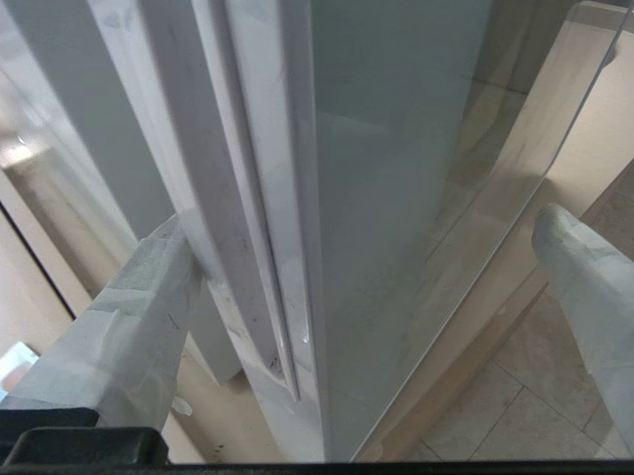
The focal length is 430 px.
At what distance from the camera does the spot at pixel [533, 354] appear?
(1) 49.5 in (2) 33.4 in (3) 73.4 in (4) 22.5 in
1
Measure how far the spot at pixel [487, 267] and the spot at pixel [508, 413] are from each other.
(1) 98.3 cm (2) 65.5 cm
1
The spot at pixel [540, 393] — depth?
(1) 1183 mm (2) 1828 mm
1
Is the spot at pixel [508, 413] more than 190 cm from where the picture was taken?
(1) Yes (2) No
2
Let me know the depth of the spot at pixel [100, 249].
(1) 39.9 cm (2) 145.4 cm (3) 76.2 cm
1
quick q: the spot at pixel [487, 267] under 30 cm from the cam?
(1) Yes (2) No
2
